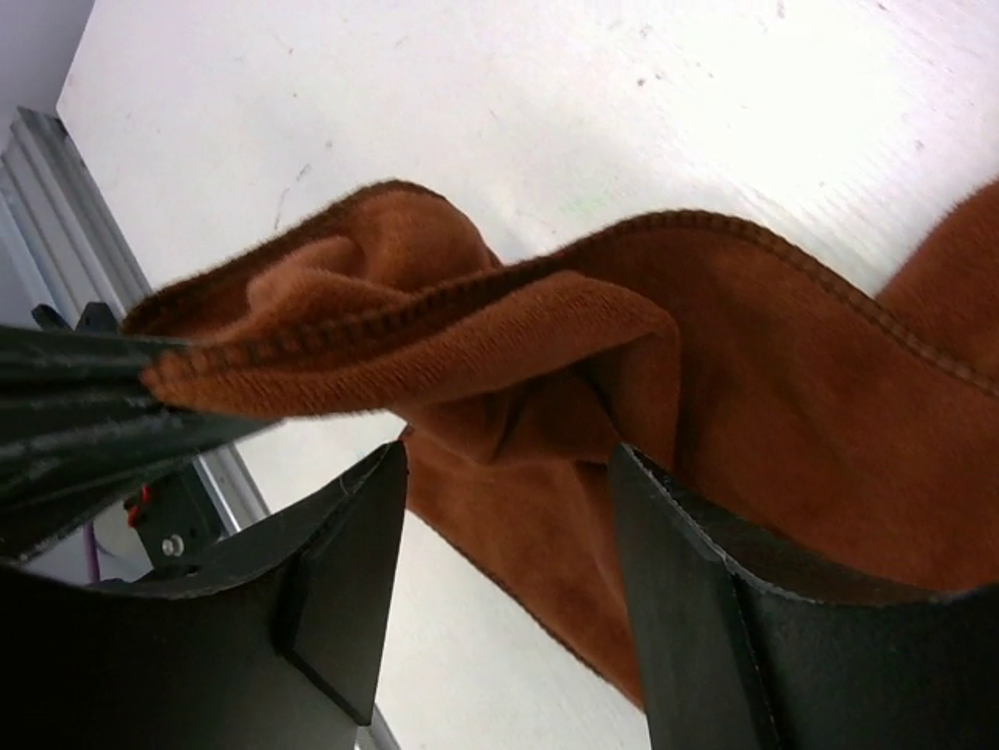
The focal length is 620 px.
The brown cloth near x=831, y=413 is located 93mm from the end effector's fingertips.
